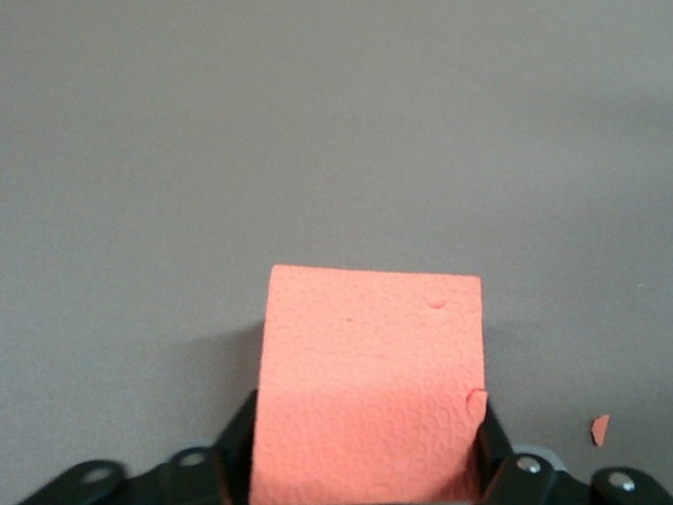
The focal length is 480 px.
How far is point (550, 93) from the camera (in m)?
0.253
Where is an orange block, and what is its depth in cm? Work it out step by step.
Location: (369, 407)
Endpoints: (364, 504), (378, 272)
Span in pixels = sqrt((378 - 364)**2 + (504 - 272)**2) = 232 px
Actual span ~ 5.8 cm
Depth = focal length * actual span / span in pixels = 480 * 5.8 / 232 = 12.0 cm
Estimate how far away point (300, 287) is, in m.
0.124
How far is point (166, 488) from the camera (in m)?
0.104
